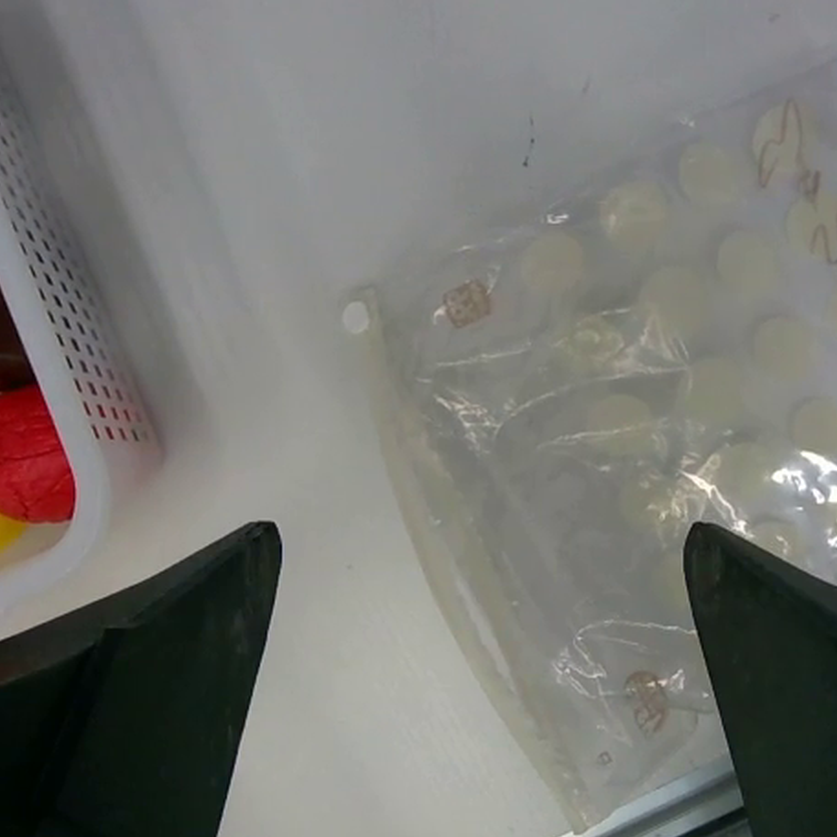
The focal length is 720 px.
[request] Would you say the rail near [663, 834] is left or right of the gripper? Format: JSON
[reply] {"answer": "right"}
